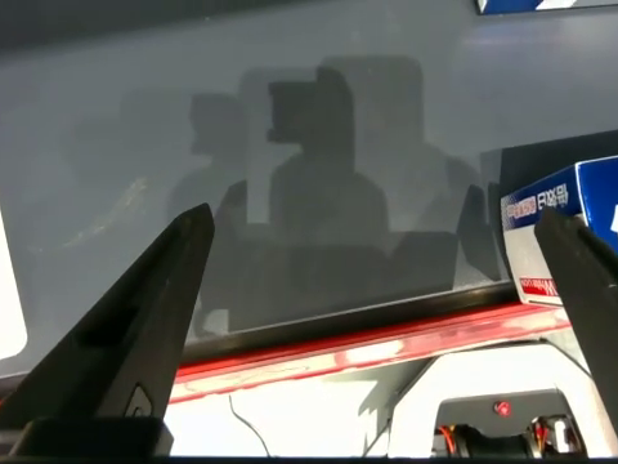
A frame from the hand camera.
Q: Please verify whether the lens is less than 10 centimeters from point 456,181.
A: nope
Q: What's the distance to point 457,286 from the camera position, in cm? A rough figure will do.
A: 17 centimeters
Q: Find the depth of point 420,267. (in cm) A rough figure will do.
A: 17 centimeters
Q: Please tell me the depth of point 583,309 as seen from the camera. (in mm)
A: 95 millimeters
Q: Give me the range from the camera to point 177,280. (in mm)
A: 106 millimeters
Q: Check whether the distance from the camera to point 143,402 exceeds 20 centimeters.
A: nope
